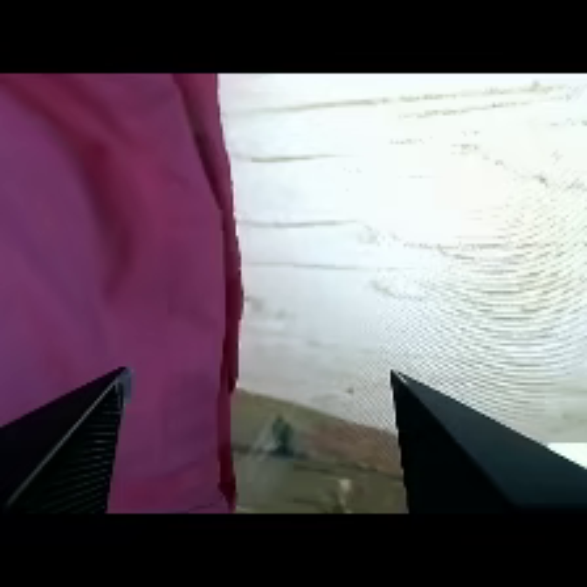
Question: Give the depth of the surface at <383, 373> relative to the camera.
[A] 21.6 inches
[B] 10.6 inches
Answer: B

